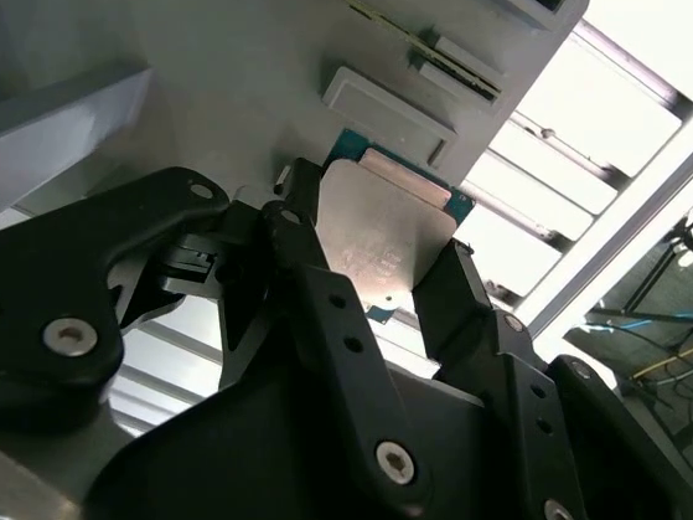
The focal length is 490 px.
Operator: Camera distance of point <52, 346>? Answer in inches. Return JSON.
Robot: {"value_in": 2.4}
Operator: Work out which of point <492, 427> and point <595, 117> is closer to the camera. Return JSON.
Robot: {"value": "point <492, 427>"}
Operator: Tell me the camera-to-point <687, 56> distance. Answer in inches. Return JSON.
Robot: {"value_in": 8.1}
